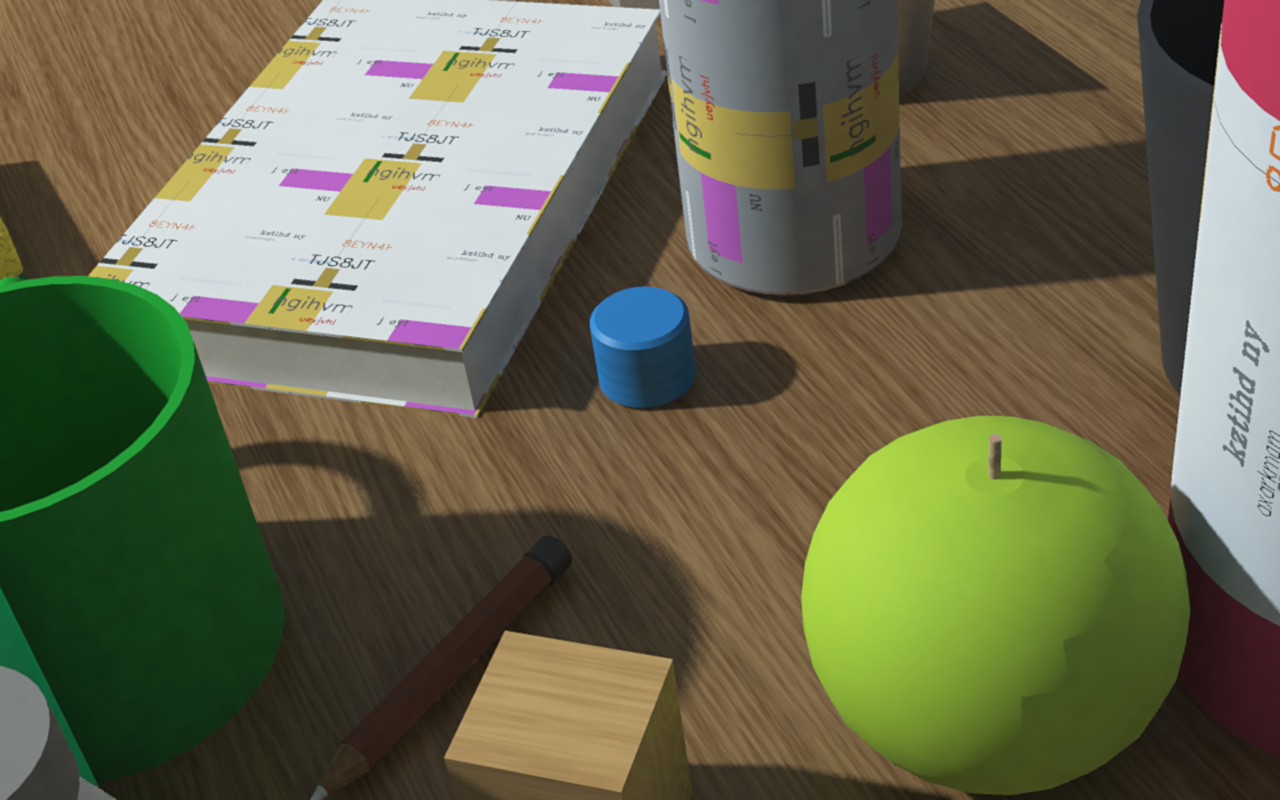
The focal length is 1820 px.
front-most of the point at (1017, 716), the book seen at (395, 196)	point at (1017, 716)
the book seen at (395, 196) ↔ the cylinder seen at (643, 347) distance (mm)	111
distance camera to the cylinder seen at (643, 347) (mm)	496
